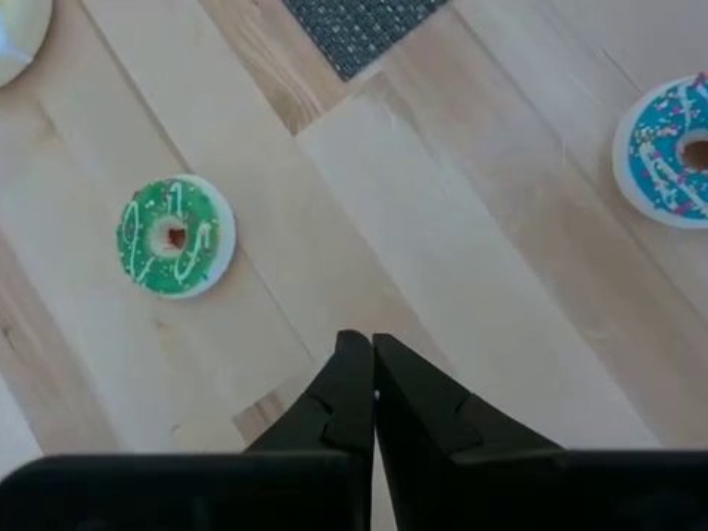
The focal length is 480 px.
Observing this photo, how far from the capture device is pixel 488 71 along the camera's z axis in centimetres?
18.1

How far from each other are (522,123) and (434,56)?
0.042 m

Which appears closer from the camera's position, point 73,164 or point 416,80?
point 416,80

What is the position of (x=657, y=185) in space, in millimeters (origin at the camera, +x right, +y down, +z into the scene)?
(94, -25, 154)

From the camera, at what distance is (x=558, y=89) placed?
0.177 m

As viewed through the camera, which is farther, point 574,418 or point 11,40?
point 11,40

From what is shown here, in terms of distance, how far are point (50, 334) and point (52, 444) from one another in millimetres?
50

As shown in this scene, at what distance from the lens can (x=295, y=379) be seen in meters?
0.189

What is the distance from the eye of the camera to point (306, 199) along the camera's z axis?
0.627ft

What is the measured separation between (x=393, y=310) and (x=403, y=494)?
10.7 centimetres

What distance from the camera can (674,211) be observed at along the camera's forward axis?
15.4cm

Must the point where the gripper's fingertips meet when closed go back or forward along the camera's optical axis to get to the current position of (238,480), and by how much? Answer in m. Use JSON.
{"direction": "back", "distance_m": 0.075}

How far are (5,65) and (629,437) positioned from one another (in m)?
0.289

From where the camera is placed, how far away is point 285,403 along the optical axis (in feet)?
0.622

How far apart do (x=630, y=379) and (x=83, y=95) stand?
251 mm

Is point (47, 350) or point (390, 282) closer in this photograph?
point (390, 282)

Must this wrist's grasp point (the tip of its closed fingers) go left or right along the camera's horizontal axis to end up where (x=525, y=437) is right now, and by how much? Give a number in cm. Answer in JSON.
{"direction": "right", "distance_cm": 1.8}

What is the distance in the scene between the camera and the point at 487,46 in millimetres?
182

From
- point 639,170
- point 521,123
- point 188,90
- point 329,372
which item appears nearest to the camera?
point 329,372

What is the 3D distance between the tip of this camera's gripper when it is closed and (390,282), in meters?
0.077

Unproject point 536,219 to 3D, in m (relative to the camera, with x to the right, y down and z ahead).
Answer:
(0.065, -0.017, 0.177)

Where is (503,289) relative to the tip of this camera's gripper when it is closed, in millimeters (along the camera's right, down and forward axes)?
(50, -10, 68)

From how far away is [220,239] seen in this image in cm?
18.1

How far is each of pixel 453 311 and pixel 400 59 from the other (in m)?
0.099

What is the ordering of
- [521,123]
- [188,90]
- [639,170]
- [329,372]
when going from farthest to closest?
1. [188,90]
2. [521,123]
3. [639,170]
4. [329,372]

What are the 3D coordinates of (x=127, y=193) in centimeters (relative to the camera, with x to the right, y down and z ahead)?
(-10.0, -3.2, 20.5)

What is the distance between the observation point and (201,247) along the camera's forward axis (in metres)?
0.179
